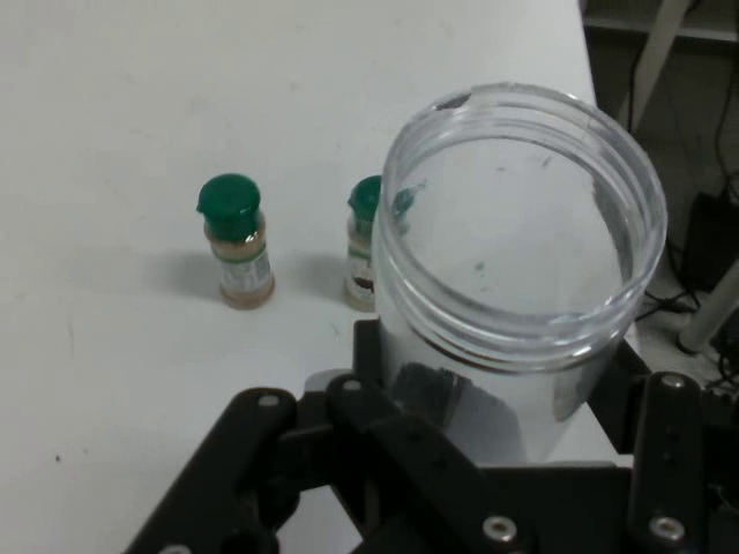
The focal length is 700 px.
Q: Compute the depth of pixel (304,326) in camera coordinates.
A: 48.1 centimetres
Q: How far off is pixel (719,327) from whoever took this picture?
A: 102.4 centimetres
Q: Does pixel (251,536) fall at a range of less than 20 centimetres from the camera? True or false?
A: True
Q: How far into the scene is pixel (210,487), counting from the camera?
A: 11.3 centimetres
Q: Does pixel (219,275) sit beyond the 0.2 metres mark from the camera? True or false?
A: True
